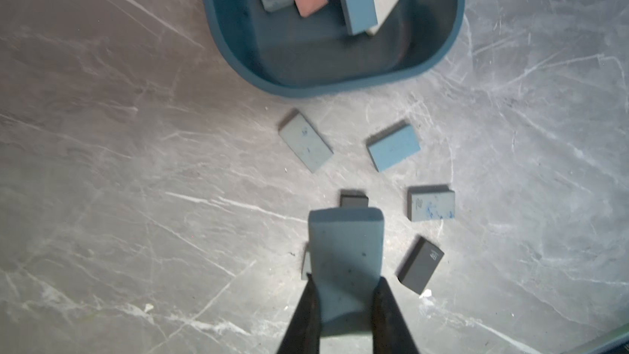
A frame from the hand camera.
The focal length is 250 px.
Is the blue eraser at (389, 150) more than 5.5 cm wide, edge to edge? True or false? False.
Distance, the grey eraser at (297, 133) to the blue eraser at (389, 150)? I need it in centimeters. About 8.3 cm.
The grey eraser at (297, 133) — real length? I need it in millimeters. About 44 mm.
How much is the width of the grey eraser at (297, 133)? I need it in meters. About 0.024 m.
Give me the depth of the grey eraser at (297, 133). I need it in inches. About 8.3 in.
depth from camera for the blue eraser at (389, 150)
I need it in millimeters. About 226 mm.
